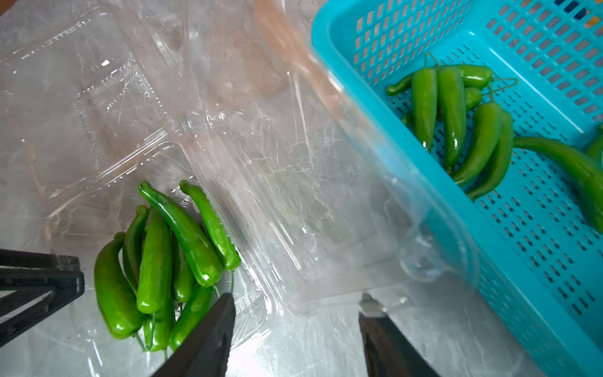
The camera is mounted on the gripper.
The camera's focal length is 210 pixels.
[request] If something struck the small green pepper located at (153, 284) on its left as seen in the photo, would the small green pepper located at (153, 284) move toward the middle or the edge of the frame?
[reply] the middle
[request] Pushing it toward the image centre, which direction does the small green pepper located at (153, 284) go: left or right?
[reply] right
